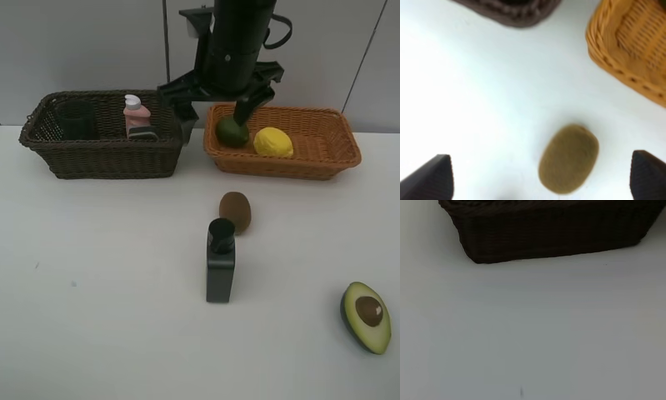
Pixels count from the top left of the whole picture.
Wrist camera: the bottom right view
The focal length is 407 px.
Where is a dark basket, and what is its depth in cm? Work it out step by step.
Pixel: (551, 222)
Edge pixels: (452, 220), (654, 220)
Size in the image = 654 − 452 = 202 px
Physical size ≈ 24.8 cm
Distance from the camera = focal length × physical size ÷ size in the image = 407 × 24.8 ÷ 202 = 50.0 cm
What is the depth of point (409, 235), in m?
0.57
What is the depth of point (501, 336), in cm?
46.3
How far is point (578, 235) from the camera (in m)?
0.51
